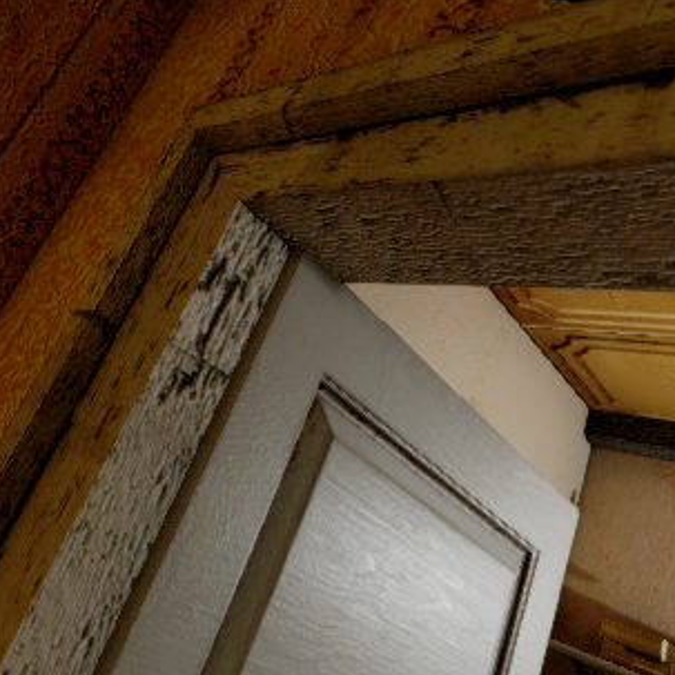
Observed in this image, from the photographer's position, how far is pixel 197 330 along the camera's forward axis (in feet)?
3.23

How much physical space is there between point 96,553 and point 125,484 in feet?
0.29

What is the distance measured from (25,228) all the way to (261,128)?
24.5 inches

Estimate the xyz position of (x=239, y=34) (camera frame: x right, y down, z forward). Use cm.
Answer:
(-20, -62, 137)

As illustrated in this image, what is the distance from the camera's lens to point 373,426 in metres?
1.27

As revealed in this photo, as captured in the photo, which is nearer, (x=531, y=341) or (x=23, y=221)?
(x=23, y=221)

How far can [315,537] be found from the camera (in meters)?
1.15

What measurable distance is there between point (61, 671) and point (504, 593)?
992mm

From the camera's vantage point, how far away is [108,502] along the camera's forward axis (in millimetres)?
900

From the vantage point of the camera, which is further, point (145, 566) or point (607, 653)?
point (607, 653)

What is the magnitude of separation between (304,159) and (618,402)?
2607 millimetres

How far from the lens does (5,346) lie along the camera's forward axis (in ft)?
4.12

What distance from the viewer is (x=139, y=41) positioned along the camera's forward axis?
1.53m

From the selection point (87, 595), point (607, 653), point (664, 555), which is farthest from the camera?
point (664, 555)

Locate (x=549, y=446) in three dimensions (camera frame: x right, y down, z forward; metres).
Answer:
(0.83, 0.42, 3.17)

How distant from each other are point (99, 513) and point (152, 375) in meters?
0.18

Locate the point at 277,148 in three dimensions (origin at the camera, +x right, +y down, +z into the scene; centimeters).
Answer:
(-9, -29, 104)

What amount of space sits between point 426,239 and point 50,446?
23.2 inches

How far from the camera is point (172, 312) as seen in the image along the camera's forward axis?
97cm

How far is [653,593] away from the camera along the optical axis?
10.1 ft

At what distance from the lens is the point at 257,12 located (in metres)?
1.38

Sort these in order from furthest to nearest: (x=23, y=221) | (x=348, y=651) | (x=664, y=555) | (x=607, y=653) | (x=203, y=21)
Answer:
(x=664, y=555) → (x=607, y=653) → (x=203, y=21) → (x=23, y=221) → (x=348, y=651)
